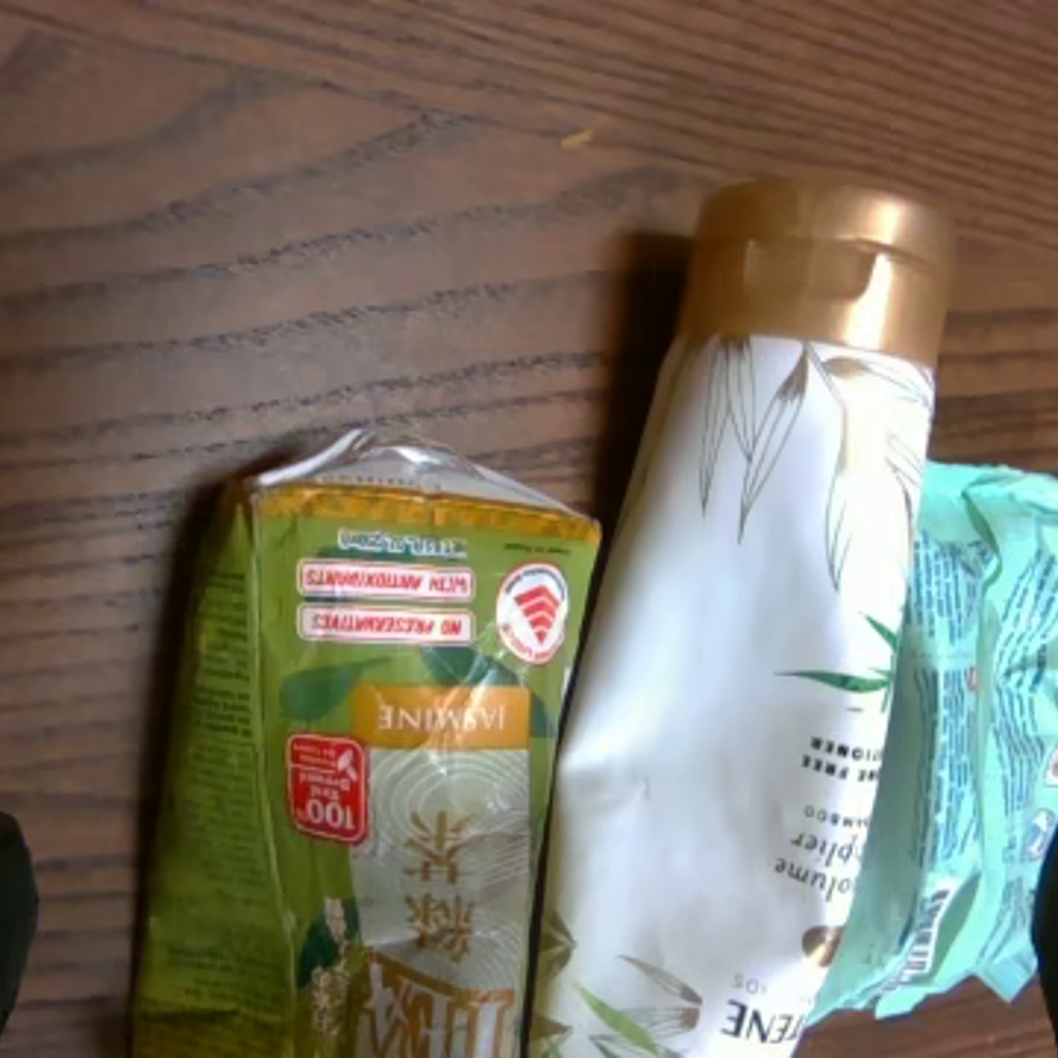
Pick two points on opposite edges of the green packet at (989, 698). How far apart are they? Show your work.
True span ≈ 11.6 cm
Edge pixels: (929, 993), (1036, 475)
Span in the image = √((1036 - 929)² + (993 - 475)²) = 529 px
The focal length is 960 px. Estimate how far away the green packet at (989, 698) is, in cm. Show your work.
Depth = focal length × true span / span in the image = 960 × 11.6 / 529 = 21.1 cm
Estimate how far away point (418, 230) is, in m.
0.18
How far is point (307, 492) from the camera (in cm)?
13.2
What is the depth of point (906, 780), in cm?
18.6
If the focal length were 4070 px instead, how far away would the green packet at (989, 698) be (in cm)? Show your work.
Depth = focal length × true span / span in the image = 4070 × 11.6 / 529 = 89.2 cm
